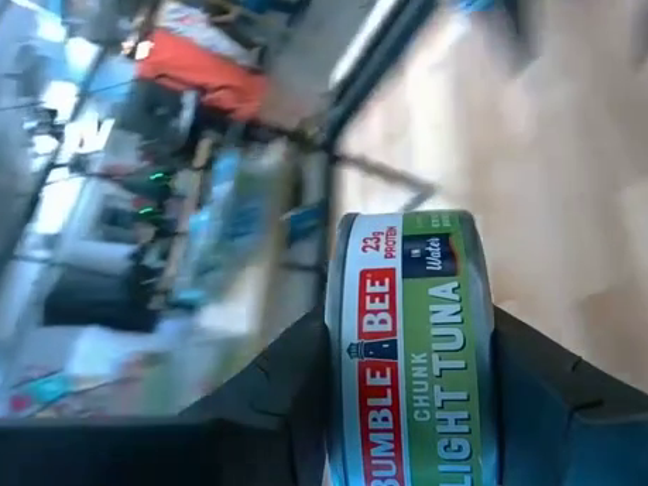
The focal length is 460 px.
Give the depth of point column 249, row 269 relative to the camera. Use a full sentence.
Measured from the camera, point column 249, row 269 is 1.1 feet away.
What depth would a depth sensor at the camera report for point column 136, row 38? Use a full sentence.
From the lens, point column 136, row 38 is about 14.2 feet away.
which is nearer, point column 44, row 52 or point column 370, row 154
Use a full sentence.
Of the two, point column 44, row 52 and point column 370, row 154, the one nearest the camera is point column 370, row 154.
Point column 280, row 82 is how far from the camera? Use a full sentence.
In camera coordinates, point column 280, row 82 has a depth of 15.3 feet.
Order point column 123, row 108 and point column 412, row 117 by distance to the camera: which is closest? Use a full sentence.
In this photo, of point column 123, row 108 and point column 412, row 117, the one closer to the camera is point column 412, row 117.
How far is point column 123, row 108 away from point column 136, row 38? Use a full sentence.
From point column 123, row 108 to point column 136, row 38 it is 2.2 feet.
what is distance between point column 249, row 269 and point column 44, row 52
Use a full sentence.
The straight-line distance between point column 249, row 269 and point column 44, row 52 is 15.5 feet.
